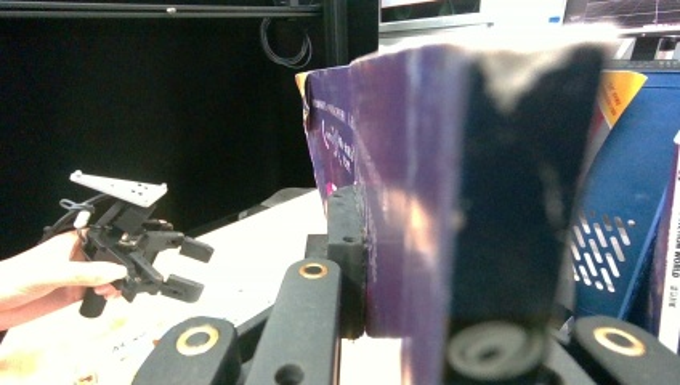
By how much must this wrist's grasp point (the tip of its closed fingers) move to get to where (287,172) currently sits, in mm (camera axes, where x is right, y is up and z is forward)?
(-283, 113, 1761)

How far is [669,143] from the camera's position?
0.957ft

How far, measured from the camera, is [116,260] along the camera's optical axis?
0.341 metres

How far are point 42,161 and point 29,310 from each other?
102.6 cm

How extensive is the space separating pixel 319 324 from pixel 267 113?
66.42 inches

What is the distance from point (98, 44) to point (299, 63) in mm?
800

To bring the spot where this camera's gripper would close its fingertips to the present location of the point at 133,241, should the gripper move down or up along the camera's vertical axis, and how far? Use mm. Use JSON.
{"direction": "down", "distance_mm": 45}

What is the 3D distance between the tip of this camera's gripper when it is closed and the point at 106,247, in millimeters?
336

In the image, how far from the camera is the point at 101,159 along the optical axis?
4.034ft

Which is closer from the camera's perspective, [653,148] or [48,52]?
[653,148]

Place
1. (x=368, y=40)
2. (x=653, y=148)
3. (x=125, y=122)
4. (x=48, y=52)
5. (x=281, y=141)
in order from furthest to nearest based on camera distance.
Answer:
(x=281, y=141) > (x=368, y=40) > (x=125, y=122) > (x=48, y=52) > (x=653, y=148)

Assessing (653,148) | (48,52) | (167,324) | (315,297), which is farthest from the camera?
(48,52)

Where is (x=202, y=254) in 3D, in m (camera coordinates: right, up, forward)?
(-0.175, -0.079, 0.446)

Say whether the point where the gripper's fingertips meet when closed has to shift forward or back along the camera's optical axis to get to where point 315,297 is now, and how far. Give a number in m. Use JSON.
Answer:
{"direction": "back", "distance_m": 0.045}

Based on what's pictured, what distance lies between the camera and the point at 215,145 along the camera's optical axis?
5.015 feet

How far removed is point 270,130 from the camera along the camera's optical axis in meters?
1.708

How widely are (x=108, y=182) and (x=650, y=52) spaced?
196.6 cm

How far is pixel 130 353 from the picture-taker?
0.378 meters

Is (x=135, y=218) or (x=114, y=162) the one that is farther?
(x=114, y=162)

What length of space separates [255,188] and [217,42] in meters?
0.693

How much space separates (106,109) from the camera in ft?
3.916

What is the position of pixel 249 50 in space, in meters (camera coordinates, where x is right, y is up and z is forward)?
(-0.387, 0.612, 1.499)

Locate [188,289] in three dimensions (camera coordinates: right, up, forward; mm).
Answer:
(-156, -101, 360)

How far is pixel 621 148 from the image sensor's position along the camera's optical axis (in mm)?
313

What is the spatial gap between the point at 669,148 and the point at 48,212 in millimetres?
1538

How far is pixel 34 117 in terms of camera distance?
1067 millimetres

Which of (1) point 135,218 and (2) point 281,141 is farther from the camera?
(2) point 281,141
